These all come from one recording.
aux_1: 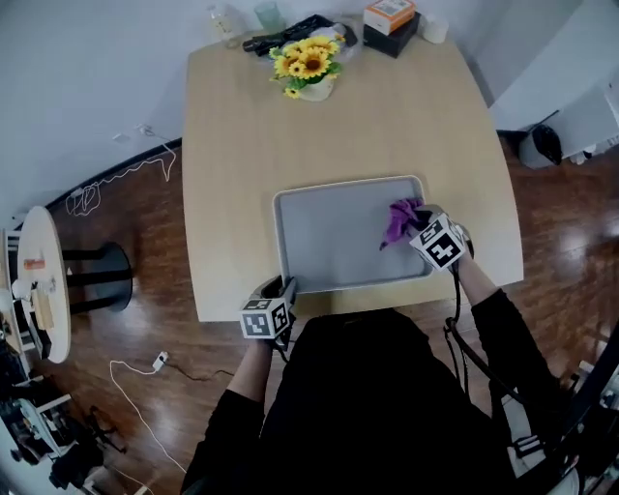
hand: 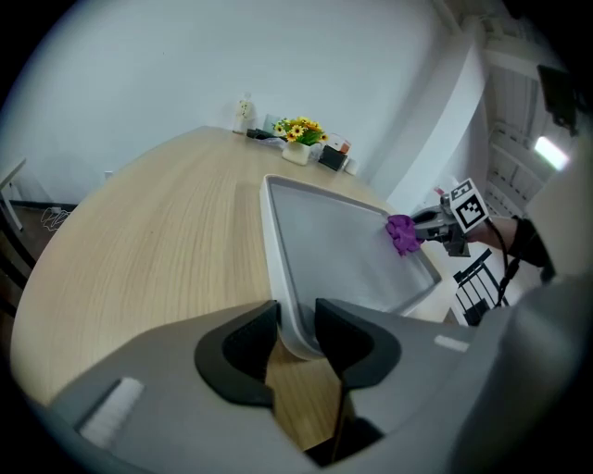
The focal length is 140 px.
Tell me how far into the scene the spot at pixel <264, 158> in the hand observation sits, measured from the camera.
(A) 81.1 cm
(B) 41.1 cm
(B)
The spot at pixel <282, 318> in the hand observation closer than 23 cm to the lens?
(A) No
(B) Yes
(B)
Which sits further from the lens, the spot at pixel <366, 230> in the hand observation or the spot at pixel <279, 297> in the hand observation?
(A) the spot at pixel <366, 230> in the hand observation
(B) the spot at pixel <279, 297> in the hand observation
(A)
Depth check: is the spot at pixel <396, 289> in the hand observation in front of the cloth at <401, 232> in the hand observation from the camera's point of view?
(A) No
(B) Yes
(B)
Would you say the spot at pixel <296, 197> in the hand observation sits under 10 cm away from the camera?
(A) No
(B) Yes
(A)
